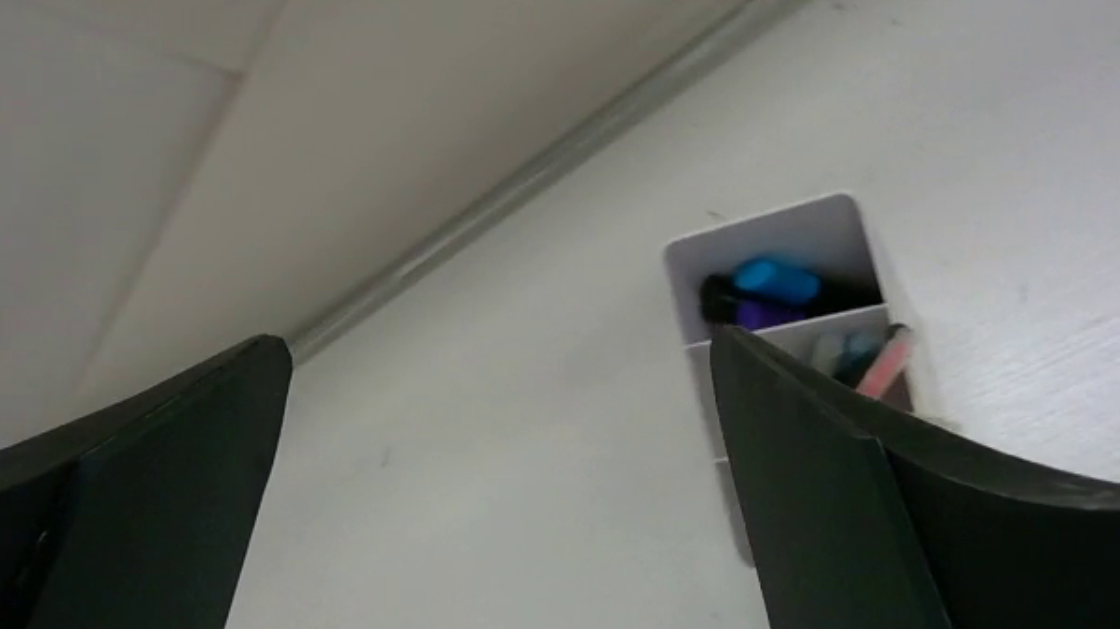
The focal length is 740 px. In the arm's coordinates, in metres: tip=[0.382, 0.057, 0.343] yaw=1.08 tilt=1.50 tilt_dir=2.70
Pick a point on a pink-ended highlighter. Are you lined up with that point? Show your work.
Pink-ended highlighter: pixel (884, 371)
Going straight down, the gripper lands at: (902, 583)
Error right in the picture ~ 0.038 m (measured parallel to the ground, though from here the point appears left of the landing spot)
Error up in the picture ~ 0.063 m
Picture right, in the arm's axes = (cos(yaw), sin(yaw)) = (cos(1.08), sin(1.08)) = (0.471, 0.882)
Picture up, in the arm's axes = (-sin(yaw), cos(yaw)) = (-0.882, 0.471)
Move = error right * picture right + error up * picture up = 0.038 * (0.471, 0.882) + 0.063 * (-0.882, 0.471) = (-0.038, 0.063) m
Goal = tip + move = (0.382, 0.057) + (-0.038, 0.063) = (0.344, 0.120) m
Distance to move = sqrt((-0.038)**2 + 0.063**2) = 0.074 m
Lined up (within 0.02 m)? 0.074 >= 0.02, so no
